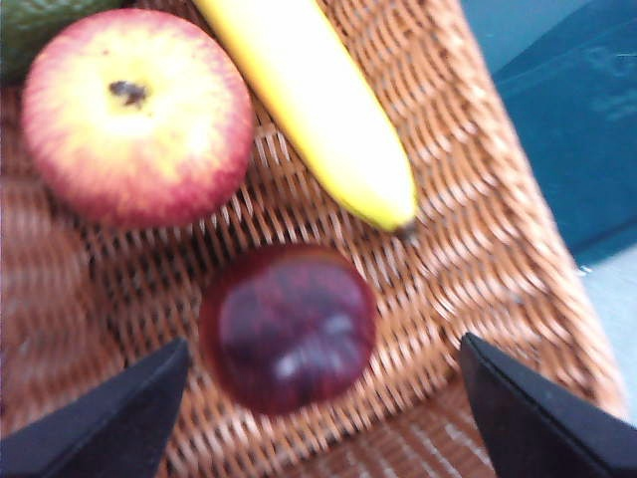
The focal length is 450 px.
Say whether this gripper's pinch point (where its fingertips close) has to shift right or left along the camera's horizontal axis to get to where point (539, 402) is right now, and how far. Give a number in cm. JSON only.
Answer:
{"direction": "right", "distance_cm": 3.9}

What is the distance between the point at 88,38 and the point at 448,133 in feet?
0.410

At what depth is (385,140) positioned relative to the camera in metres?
0.168

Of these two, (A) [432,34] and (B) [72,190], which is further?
(A) [432,34]

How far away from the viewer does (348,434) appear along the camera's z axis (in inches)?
7.62

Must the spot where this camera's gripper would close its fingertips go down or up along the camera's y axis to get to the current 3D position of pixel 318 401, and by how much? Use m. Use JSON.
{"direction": "down", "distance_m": 0.019}

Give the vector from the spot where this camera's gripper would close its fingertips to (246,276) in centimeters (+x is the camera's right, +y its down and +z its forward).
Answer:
(-2.7, -1.8, 2.2)

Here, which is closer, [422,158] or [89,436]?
[89,436]

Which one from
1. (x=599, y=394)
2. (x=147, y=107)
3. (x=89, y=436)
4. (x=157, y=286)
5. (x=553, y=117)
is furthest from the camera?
(x=553, y=117)

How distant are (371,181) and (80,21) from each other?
0.105 m

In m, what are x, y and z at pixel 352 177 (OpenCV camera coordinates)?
(0.010, -0.023, 0.165)

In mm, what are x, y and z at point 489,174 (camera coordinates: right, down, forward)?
(59, -24, 165)

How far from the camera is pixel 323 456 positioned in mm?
188

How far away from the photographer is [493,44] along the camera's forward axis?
9.25 inches

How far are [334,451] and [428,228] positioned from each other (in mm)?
102

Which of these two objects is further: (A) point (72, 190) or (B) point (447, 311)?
(B) point (447, 311)

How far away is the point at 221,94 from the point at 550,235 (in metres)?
0.121

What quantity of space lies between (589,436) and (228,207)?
0.505 feet

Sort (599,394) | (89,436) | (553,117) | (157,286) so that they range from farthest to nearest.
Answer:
1. (553,117)
2. (157,286)
3. (599,394)
4. (89,436)

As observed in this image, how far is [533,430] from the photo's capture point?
8.6cm

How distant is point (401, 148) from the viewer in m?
0.174

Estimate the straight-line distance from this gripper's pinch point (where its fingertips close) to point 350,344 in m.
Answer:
0.018

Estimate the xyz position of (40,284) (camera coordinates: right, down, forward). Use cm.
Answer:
(-9.8, 1.5, 15.6)

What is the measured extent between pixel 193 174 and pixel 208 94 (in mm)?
24

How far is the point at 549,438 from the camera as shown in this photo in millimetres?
81

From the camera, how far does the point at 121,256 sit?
18.4cm

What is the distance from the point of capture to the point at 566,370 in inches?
6.40
